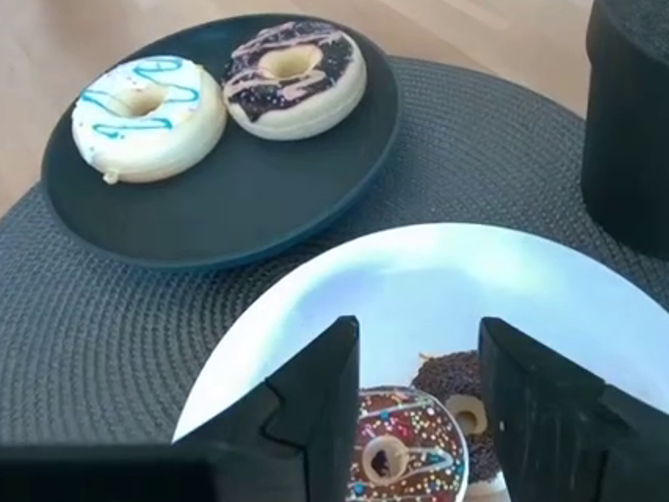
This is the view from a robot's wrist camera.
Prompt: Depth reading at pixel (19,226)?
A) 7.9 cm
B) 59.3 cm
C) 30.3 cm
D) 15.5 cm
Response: C) 30.3 cm

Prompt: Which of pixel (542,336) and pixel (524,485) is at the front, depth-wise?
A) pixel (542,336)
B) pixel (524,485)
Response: B) pixel (524,485)

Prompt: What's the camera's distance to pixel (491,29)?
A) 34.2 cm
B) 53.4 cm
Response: A) 34.2 cm

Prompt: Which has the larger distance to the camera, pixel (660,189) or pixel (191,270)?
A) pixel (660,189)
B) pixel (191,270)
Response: B) pixel (191,270)

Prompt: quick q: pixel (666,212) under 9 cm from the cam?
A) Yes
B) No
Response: B) No

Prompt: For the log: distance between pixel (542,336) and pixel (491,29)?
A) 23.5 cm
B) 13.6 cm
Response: A) 23.5 cm

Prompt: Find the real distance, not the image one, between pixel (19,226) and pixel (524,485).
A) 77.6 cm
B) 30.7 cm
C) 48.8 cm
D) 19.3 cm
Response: B) 30.7 cm

